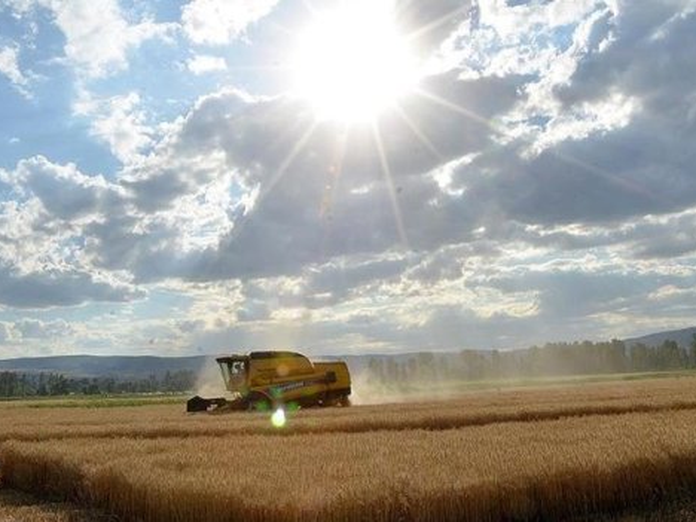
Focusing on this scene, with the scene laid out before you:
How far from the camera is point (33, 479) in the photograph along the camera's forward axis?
15216mm

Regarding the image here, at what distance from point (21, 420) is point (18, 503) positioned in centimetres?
1723

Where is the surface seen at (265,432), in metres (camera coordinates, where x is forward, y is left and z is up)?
(19.66, 2.14, -4.43)

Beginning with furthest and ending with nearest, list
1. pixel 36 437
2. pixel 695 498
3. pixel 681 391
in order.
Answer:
1. pixel 681 391
2. pixel 36 437
3. pixel 695 498

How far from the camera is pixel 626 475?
10206 mm

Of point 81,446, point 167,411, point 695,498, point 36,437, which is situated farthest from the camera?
point 167,411

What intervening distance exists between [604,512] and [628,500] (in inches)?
17.3

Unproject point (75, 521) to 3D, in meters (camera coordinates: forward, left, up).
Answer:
(11.31, 4.10, -3.91)

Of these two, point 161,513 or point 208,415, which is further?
point 208,415

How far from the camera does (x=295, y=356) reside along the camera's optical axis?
118 feet

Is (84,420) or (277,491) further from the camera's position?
(84,420)

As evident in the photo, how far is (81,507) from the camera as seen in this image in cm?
1262

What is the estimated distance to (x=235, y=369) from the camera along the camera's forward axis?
3497cm

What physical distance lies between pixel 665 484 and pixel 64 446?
39.4 feet

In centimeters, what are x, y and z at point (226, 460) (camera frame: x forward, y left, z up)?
(1246, 200, -328)

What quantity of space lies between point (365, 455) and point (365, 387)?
161 feet

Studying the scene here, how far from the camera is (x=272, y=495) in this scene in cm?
860

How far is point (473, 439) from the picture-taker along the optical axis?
14.3m

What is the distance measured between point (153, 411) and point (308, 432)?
20338 mm

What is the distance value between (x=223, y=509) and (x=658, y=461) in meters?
5.89

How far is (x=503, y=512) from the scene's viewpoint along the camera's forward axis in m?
9.26

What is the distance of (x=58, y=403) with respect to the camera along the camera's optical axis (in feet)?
224

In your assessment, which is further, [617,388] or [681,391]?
[617,388]
